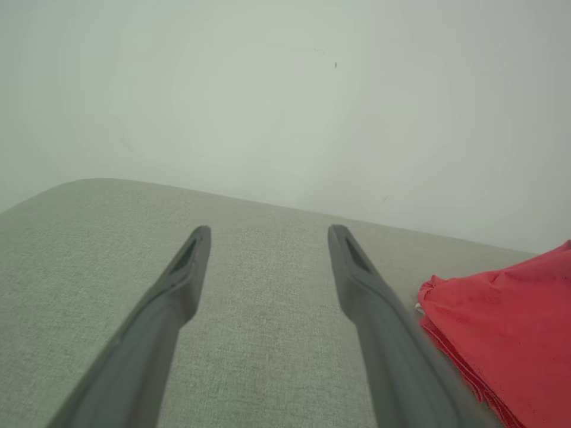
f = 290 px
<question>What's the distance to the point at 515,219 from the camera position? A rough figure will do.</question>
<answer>~700 millimeters</answer>
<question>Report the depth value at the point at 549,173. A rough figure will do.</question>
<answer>~658 millimeters</answer>
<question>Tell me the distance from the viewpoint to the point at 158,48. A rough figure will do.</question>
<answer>~532 millimeters</answer>
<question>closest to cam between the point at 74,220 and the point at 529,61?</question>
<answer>the point at 74,220</answer>
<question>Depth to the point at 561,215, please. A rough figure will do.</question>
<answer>~698 millimeters</answer>
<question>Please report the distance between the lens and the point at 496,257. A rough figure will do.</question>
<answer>~484 millimeters</answer>
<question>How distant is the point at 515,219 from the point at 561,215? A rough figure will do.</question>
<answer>~112 millimeters</answer>
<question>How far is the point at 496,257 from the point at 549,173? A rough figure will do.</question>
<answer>~338 millimeters</answer>
